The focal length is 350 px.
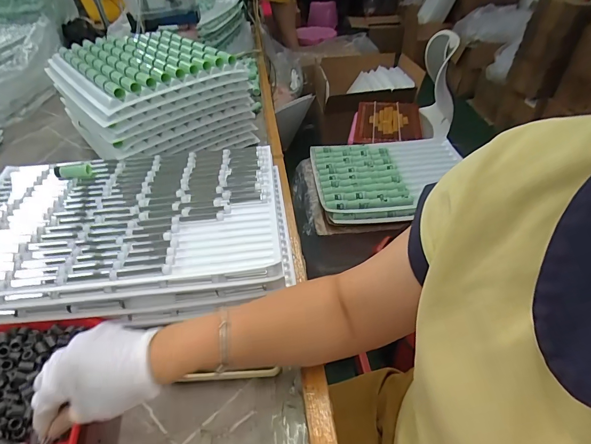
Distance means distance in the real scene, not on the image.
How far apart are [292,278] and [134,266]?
0.21m

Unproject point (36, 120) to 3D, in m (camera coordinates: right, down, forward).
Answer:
(-0.784, -0.307, 1.044)

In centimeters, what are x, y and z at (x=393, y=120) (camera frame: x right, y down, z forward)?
(39.0, -40.2, 136.9)

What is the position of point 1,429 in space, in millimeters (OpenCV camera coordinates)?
(-308, 217, 363)

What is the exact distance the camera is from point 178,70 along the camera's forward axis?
657 millimetres

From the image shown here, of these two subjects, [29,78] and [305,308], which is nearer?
[305,308]

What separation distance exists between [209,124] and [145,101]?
142 mm

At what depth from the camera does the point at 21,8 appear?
4.033 ft

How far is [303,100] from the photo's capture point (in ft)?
5.81

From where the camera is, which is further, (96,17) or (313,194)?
(96,17)

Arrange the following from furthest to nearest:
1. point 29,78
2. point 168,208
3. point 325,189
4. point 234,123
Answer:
point 29,78 → point 325,189 → point 234,123 → point 168,208

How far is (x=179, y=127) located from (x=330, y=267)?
581mm

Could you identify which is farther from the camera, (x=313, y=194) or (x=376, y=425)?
(x=313, y=194)

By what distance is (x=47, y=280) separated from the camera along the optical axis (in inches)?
16.93

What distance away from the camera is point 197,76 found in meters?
0.68

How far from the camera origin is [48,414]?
0.976 feet

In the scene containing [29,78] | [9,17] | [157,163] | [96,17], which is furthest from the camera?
[96,17]

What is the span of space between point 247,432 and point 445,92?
46.64 inches

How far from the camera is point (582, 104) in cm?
156.8

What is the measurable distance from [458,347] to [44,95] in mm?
1444

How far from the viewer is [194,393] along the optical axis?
418 millimetres

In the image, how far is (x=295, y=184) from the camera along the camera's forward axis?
1.17 meters

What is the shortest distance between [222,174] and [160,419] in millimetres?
376
